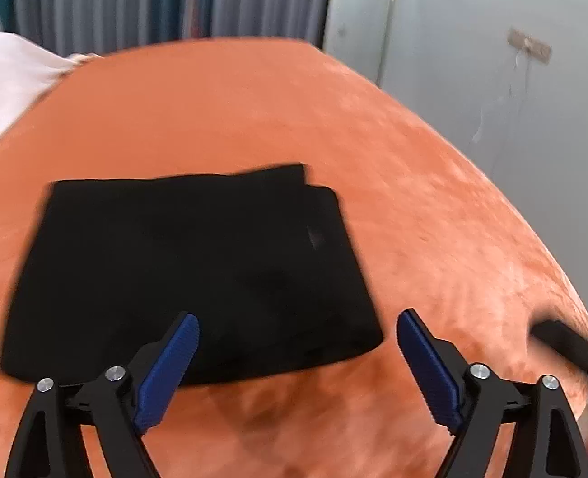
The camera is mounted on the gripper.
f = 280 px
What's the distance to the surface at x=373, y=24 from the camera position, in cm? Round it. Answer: roughly 177 cm
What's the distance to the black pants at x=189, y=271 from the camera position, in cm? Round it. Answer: roughly 24 cm
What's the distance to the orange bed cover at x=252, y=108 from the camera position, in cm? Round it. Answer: roughly 52 cm
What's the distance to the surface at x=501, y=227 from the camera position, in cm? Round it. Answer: roughly 37 cm
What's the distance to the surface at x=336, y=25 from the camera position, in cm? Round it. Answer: roughly 195 cm
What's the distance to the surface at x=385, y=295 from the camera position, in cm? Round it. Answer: roughly 26 cm
